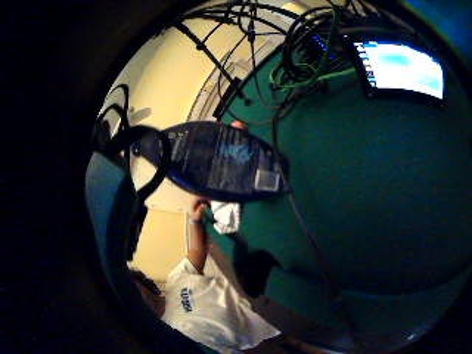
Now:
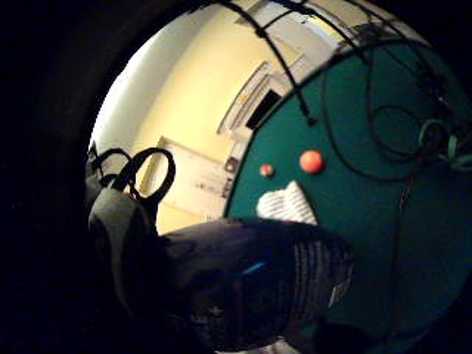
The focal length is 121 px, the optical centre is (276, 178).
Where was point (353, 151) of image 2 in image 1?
[261, 112]
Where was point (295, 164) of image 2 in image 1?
hidden
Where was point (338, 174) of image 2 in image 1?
[251, 131]
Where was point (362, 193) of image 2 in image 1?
[260, 137]
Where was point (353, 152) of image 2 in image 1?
[260, 113]
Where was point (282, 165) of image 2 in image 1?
hidden
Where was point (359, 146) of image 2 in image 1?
[264, 108]
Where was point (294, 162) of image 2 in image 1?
hidden
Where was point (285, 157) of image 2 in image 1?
hidden
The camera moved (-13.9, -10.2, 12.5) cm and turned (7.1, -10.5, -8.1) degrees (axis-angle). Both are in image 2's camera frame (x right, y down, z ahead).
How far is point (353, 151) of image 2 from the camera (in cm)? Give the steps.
Match in image 1: (261, 112)
Lens distortion: too large to triangulate
Depth by eye: about 24.5 cm
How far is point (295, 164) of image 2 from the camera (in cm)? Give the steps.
Match in image 1: hidden, so can't triangulate
Depth by eye: about 42.9 cm
